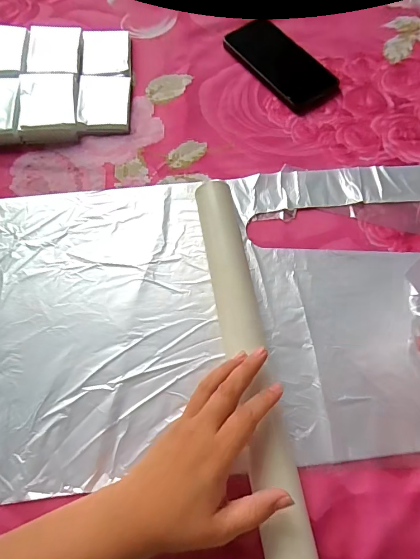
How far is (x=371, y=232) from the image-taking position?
1.284 feet

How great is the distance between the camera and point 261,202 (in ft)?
1.322

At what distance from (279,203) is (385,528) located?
0.316m

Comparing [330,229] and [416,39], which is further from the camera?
[416,39]

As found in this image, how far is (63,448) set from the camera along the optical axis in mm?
315

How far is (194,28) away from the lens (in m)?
0.501

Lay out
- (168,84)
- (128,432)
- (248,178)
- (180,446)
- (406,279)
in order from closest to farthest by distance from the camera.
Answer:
(180,446), (128,432), (406,279), (248,178), (168,84)

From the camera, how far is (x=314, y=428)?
12.57 inches

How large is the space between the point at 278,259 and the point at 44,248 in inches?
9.93

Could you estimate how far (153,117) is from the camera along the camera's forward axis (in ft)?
1.468

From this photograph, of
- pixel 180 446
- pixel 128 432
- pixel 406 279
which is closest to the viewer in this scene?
pixel 180 446

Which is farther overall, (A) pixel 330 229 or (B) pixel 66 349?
(A) pixel 330 229

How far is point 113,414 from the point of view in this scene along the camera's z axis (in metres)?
0.323

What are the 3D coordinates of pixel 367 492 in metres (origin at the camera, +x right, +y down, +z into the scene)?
(0.132, 0.179, 0.298)

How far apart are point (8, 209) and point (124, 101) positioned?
0.634 feet

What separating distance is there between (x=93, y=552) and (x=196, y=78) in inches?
19.84

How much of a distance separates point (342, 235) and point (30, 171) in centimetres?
36.4

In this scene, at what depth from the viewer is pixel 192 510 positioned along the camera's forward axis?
23.4 cm

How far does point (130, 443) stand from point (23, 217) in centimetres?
26.7

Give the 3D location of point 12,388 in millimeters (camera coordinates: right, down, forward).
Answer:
(-185, 102, 333)

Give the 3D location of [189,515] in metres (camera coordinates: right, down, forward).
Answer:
(-0.014, 0.155, 0.234)

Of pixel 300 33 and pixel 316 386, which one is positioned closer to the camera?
pixel 316 386

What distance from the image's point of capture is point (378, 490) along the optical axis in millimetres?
299
